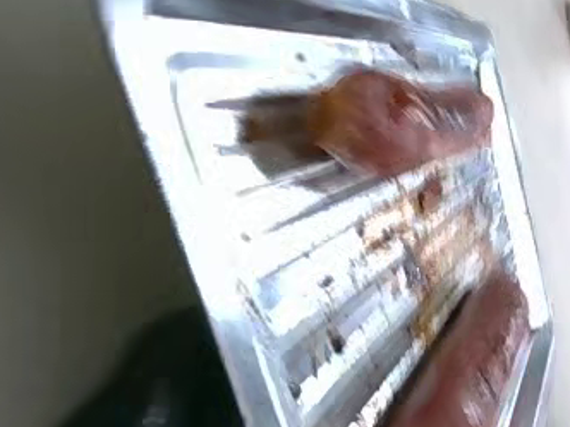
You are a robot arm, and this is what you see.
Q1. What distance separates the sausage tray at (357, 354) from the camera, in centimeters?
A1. 13.6 cm.

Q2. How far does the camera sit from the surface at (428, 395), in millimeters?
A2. 143 mm.

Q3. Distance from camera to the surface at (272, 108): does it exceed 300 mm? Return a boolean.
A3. False

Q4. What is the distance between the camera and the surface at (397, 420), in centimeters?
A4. 13.4 cm.

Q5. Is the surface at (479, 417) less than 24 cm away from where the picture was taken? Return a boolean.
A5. True

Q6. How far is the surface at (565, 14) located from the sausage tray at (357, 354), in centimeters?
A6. 54.7 cm.

